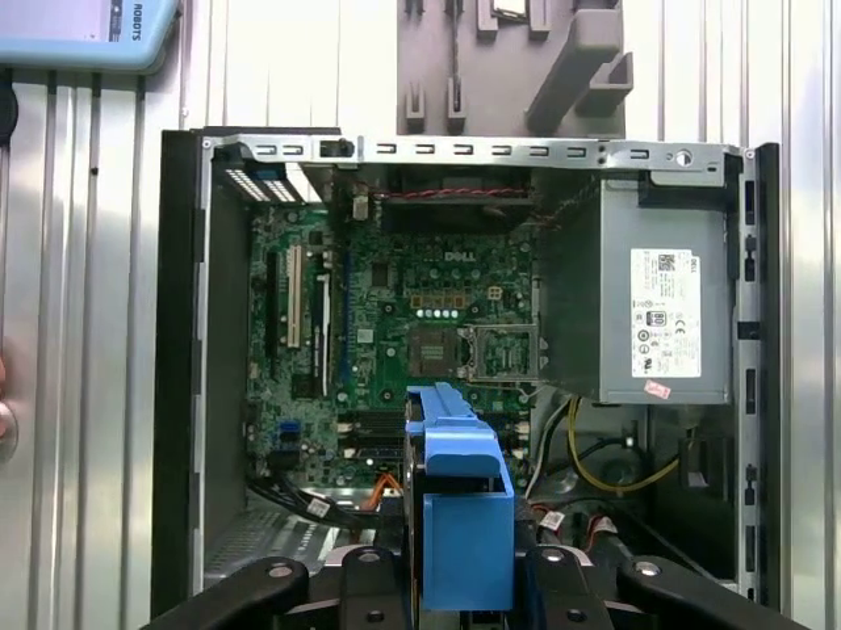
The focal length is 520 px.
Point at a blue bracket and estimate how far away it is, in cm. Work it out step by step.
Pixel: (468, 525)
Edges: (423, 501), (512, 493)
Span in the image = sqrt((512 - 423)^2 + (501 - 493)^2) = 89 px
Actual span: about 2.1 cm
Distance from the camera = focal length * actual span / span in the image = 520 * 2.1 / 89 = 12.3 cm
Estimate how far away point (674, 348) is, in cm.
31.3
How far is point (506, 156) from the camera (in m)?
0.299
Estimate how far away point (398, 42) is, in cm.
47.3
